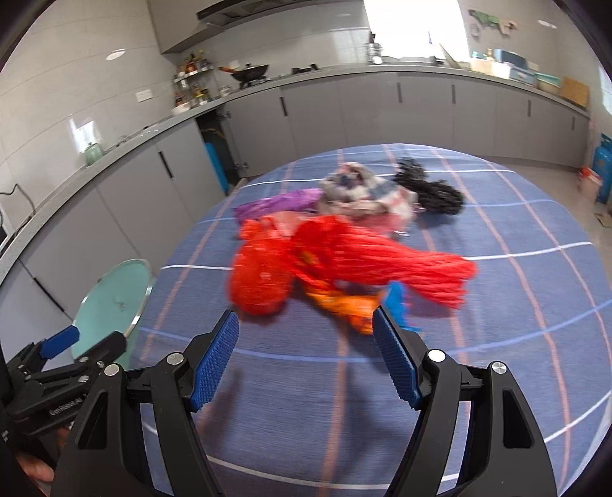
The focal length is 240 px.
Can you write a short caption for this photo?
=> A robot gripper faces a pile of colorful items on a cloth-covered table in a kitchen.
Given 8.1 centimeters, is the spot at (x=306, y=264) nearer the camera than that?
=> no
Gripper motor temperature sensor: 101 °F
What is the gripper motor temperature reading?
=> 101 °F
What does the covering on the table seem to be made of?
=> It seems to be made of woven fabric.
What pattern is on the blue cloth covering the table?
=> A plaid pattern of crossing lines
